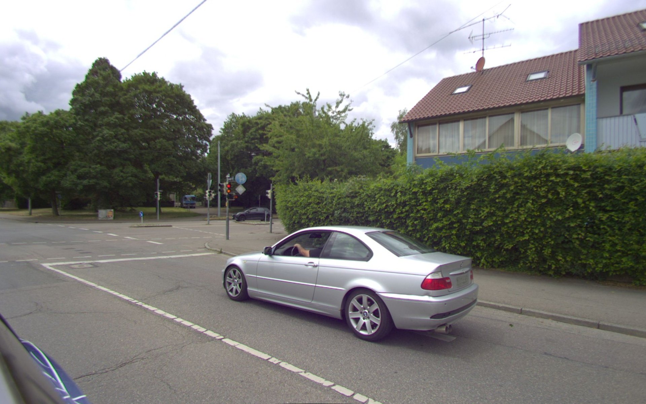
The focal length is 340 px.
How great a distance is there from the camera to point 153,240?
15590mm

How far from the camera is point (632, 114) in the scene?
35.3ft

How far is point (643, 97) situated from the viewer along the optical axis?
12.1 metres

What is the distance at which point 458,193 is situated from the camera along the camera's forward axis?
888 cm

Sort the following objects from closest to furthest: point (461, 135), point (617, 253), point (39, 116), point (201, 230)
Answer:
1. point (617, 253)
2. point (461, 135)
3. point (201, 230)
4. point (39, 116)

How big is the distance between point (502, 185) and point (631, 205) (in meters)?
2.33

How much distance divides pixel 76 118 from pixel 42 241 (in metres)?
27.9

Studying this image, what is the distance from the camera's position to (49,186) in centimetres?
3522

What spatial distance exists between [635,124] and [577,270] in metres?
6.45

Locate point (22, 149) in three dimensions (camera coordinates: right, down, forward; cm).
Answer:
(-3096, -524, 3512)

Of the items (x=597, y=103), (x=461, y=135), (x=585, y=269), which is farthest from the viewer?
(x=461, y=135)

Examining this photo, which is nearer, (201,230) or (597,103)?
(597,103)

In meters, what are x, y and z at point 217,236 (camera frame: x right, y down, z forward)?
(-5.60, 1.93, 18.75)

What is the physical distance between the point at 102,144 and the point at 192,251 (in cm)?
3015

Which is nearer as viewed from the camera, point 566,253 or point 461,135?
point 566,253

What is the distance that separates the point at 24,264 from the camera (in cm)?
800

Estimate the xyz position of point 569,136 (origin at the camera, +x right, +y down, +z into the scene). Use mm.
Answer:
(9161, -2260, 12226)

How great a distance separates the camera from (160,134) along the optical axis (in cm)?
3755

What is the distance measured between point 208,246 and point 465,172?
9920 millimetres

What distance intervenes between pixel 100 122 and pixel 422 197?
125 feet

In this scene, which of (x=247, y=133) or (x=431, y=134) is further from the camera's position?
(x=247, y=133)

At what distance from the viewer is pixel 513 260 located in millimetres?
8644

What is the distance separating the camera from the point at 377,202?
10934mm
